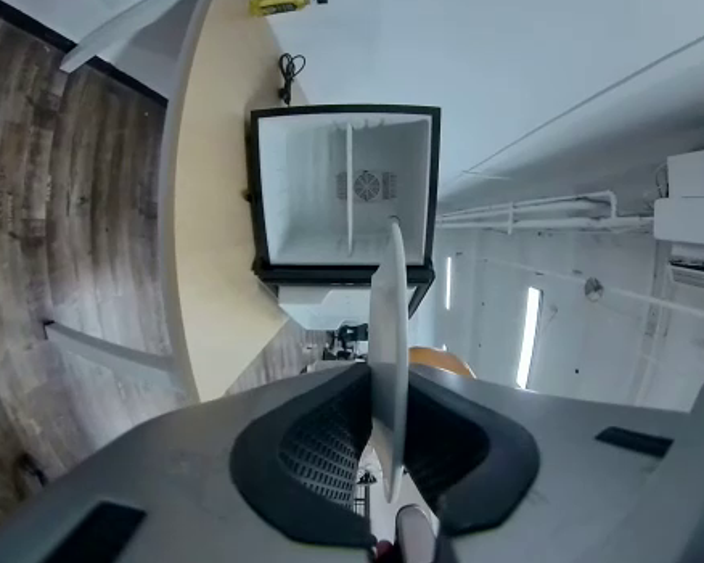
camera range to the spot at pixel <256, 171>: 51.9 centimeters
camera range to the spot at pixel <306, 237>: 74.5 centimeters
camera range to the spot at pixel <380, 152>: 64.9 centimeters
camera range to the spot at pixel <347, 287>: 60.5 centimeters
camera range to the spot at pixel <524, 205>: 200.7 centimeters
